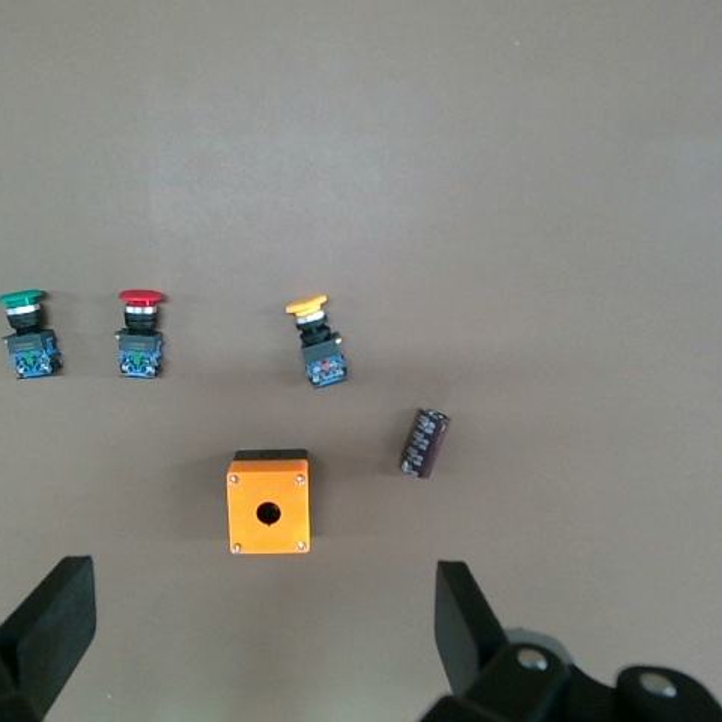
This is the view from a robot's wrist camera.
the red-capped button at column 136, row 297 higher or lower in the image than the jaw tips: higher
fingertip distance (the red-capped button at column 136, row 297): 15.8in
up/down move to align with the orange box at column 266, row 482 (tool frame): down 3.3in
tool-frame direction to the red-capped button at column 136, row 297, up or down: up
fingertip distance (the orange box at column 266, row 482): 13.9in
